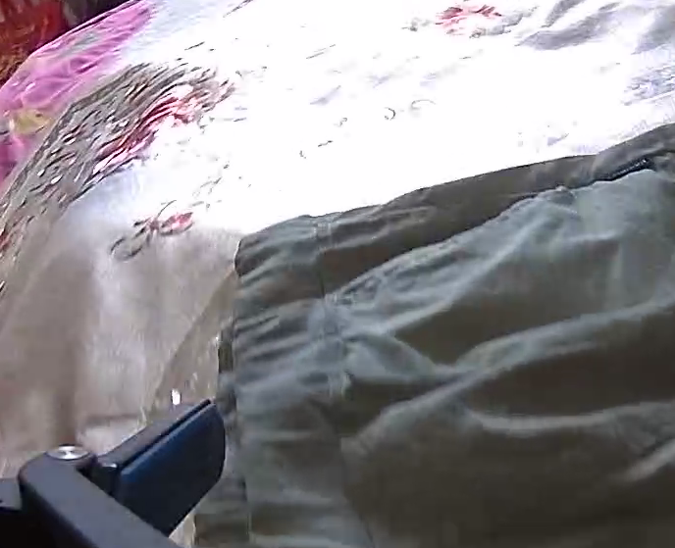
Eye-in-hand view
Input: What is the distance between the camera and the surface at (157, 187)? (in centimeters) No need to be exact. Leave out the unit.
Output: 47
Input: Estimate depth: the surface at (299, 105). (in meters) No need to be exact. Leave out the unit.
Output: 0.51
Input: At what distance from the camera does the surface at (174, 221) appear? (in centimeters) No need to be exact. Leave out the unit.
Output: 43
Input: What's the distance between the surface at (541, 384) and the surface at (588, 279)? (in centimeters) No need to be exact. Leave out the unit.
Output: 6
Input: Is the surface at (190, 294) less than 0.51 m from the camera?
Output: Yes.
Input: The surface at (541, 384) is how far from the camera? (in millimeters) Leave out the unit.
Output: 206
